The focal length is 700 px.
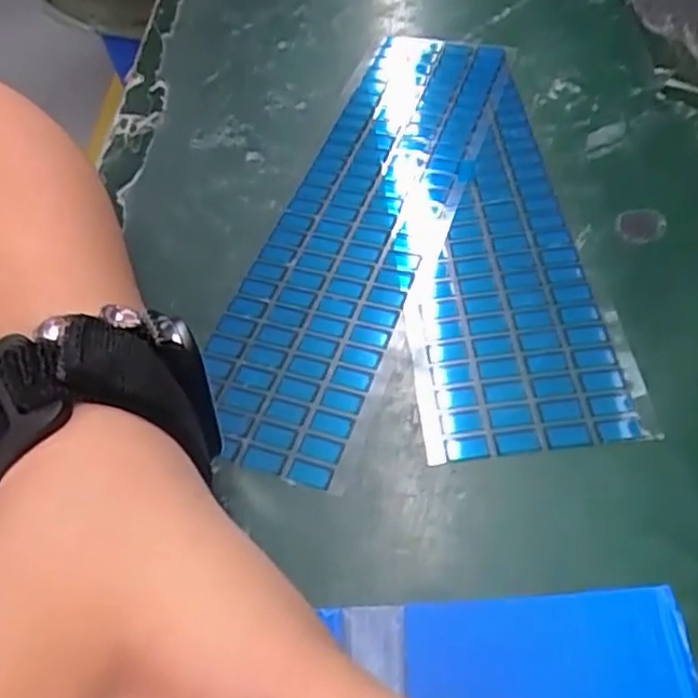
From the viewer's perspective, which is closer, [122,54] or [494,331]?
[494,331]

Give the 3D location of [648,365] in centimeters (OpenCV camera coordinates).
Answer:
(10.2, 0.6, 23.8)

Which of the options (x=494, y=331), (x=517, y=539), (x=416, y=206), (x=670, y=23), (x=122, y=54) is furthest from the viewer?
(x=122, y=54)

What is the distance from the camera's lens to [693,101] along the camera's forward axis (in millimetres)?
317

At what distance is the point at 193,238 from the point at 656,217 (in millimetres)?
187

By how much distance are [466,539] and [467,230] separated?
0.128m

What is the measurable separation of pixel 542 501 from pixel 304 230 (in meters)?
0.143

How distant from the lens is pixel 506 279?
26.4 centimetres

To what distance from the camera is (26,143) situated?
25.5cm

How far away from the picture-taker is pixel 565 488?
21.4 cm

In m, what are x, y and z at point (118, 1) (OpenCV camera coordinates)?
(-0.375, -0.564, 1.140)

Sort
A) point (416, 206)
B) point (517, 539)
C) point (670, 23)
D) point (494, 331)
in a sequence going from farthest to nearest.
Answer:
point (670, 23) > point (416, 206) > point (494, 331) > point (517, 539)

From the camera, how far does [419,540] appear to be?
0.207m

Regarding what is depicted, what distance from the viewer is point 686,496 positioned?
20.8 centimetres

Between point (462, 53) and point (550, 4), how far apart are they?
0.070 metres

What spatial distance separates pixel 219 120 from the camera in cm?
33.7

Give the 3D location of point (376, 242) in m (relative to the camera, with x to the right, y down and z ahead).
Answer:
(0.011, -0.043, 0.281)

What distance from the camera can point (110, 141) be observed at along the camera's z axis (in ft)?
1.120

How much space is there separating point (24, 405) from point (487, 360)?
0.151 meters

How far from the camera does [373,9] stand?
39.3cm

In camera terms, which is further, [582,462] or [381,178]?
[381,178]

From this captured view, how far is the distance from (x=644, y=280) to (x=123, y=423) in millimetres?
195

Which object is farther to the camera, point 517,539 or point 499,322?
point 499,322
